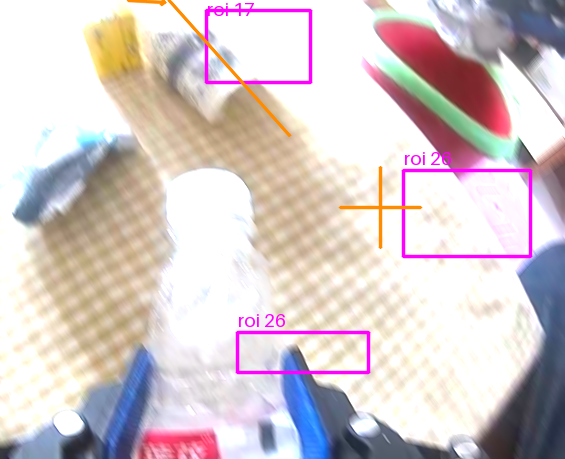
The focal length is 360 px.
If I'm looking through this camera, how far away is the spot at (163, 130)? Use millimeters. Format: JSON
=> {"estimate_mm": 222}
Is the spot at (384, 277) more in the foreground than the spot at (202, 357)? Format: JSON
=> {"estimate": false}
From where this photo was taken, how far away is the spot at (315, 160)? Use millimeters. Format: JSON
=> {"estimate_mm": 241}
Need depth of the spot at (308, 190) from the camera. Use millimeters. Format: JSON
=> {"estimate_mm": 229}
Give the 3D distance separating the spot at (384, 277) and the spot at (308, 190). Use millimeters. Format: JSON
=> {"estimate_mm": 74}
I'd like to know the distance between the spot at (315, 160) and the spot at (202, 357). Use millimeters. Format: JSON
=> {"estimate_mm": 170}
